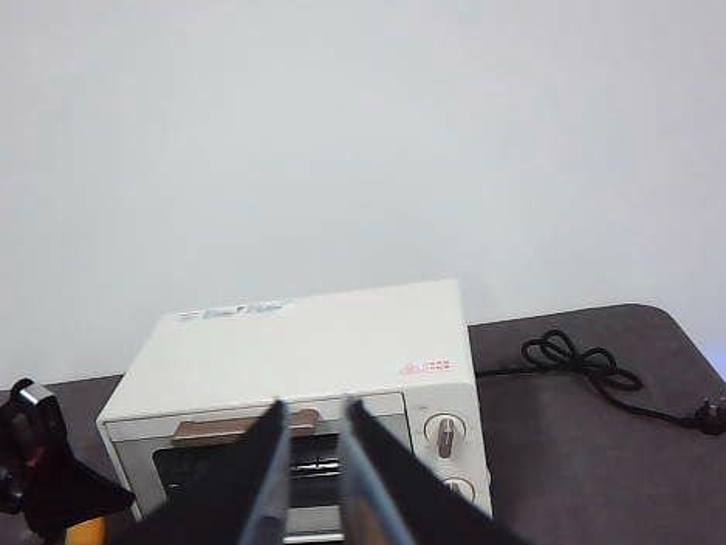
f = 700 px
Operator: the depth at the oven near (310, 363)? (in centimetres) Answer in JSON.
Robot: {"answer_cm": 67.9}
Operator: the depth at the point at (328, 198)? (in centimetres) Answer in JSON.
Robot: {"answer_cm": 101.2}
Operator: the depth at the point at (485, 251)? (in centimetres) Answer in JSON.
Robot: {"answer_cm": 104.8}
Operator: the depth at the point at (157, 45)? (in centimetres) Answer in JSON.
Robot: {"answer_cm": 92.1}
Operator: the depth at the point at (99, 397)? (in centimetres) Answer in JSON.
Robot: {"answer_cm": 106.3}
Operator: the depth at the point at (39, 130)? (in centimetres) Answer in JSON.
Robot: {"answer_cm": 96.4}
